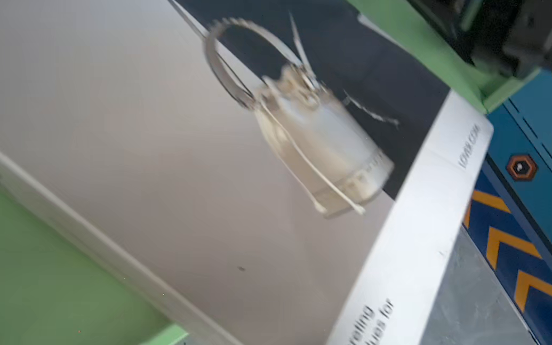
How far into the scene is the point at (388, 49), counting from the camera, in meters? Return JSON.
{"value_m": 0.20}
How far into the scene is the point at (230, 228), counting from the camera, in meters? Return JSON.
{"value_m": 0.13}
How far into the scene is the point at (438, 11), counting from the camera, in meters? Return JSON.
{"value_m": 0.13}
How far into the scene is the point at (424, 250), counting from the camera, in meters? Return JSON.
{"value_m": 0.15}
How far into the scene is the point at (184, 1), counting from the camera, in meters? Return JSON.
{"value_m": 0.17}
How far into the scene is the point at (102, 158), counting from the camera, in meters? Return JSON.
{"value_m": 0.12}
